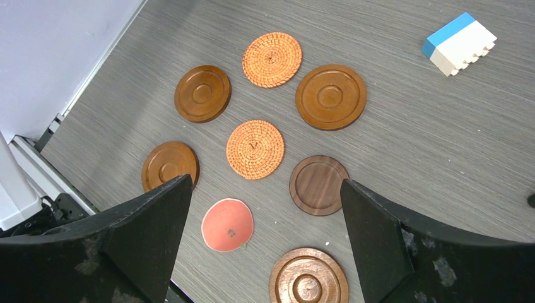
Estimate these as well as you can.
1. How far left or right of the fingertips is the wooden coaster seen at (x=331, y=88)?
Best guess: 10.1 centimetres right.
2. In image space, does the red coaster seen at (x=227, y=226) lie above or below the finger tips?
In the photo, the red coaster seen at (x=227, y=226) is below the finger tips.
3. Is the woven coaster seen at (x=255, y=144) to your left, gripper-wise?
yes
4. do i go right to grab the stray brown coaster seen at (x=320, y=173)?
yes
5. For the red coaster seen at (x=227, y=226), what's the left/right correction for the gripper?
For the red coaster seen at (x=227, y=226): 6.3 centimetres left.
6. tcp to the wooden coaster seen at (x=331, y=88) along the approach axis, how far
That'd be 27.2 centimetres.
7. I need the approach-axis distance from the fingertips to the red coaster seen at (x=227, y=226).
10.1 centimetres or so.
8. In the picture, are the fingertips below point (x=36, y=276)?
No.
